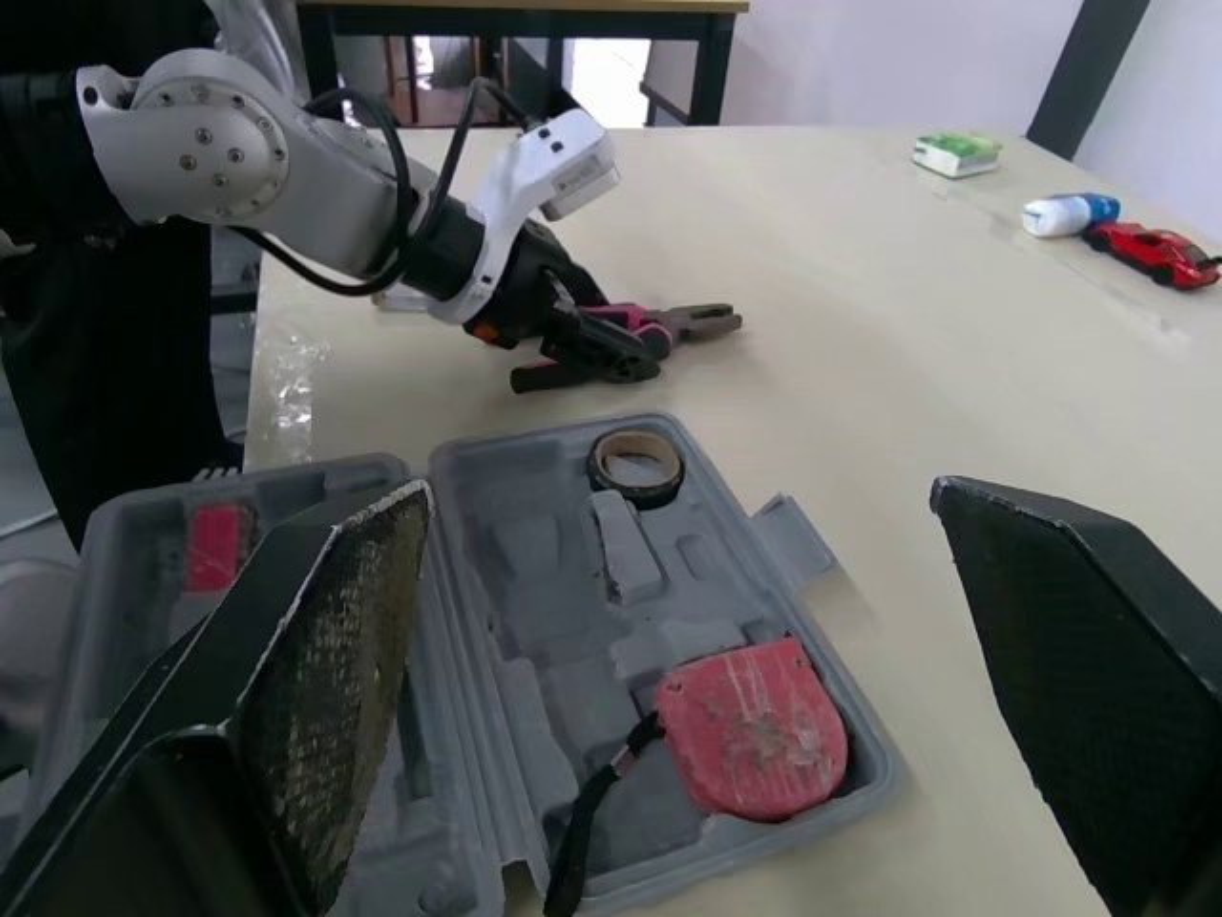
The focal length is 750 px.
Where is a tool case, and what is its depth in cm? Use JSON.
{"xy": [537, 667], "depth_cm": 26.0}
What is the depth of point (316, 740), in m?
0.065
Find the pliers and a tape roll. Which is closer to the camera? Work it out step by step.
Pliers: at (663, 329), depth ≈ 43.8 cm
Tape roll: at (617, 444), depth ≈ 35.3 cm
Compare the depths: 35.3 < 43.8
Closer to the camera: tape roll
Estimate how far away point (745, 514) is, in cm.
32.4
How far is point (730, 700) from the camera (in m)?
0.256
